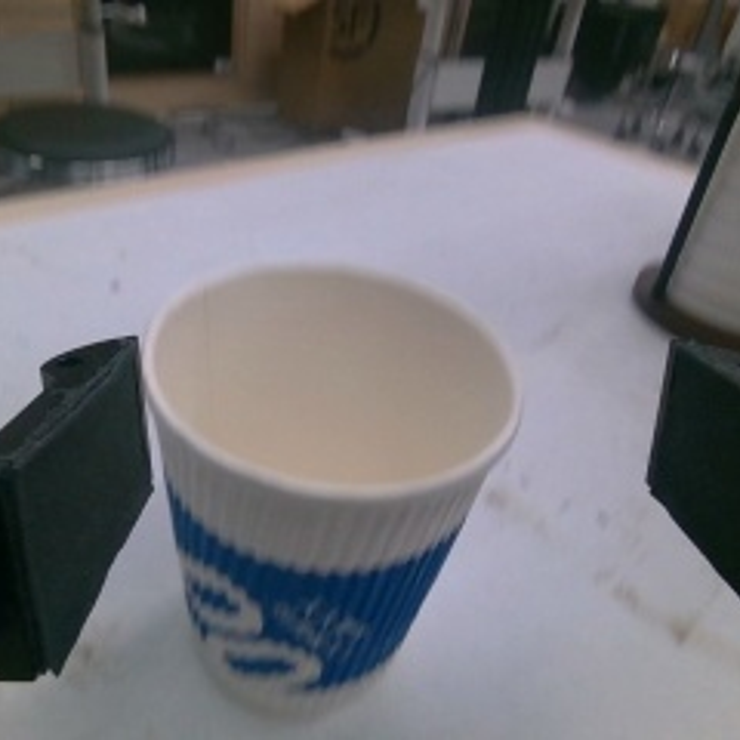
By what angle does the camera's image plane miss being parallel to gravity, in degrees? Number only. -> 35
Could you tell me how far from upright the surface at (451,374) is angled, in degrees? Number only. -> 18
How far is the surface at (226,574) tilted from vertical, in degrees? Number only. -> 5
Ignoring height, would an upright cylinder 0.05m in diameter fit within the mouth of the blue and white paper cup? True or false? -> true
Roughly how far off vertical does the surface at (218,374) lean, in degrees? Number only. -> 10
